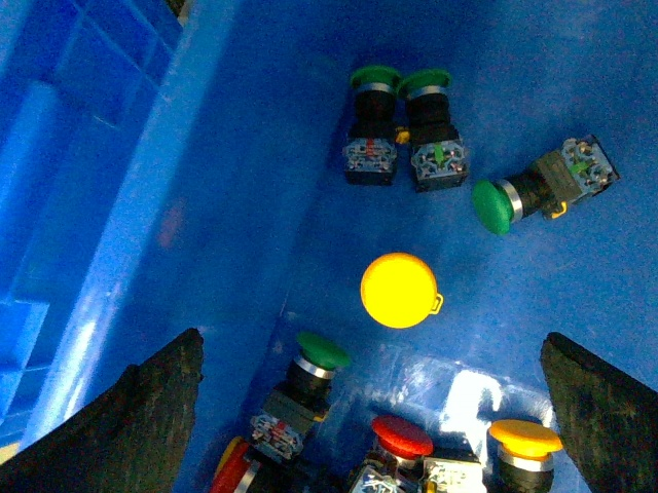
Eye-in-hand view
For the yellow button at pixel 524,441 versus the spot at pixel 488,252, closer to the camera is the yellow button at pixel 524,441.
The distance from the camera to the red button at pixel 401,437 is 0.233 metres.
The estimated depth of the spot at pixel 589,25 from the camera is 0.286 metres.
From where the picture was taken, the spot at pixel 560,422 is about 0.090 metres away.
